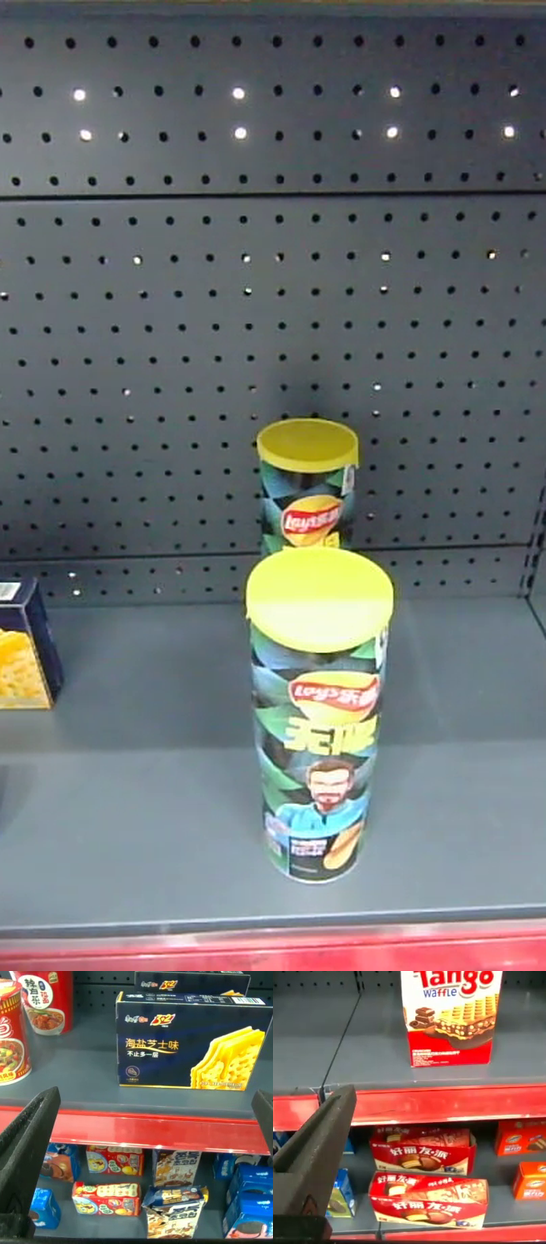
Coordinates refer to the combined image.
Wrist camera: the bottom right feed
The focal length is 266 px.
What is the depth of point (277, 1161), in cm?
7.9
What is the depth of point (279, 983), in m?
0.474
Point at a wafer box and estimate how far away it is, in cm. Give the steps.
Location: (449, 1006)
Edges: (404, 1012), (497, 1012)
Apparent size = 497 - 404 = 93 px
Real size ≈ 9.7 cm
Depth = focal length × real size / apparent size = 266 × 9.7 / 93 = 27.7 cm
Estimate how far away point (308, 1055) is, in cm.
33.9
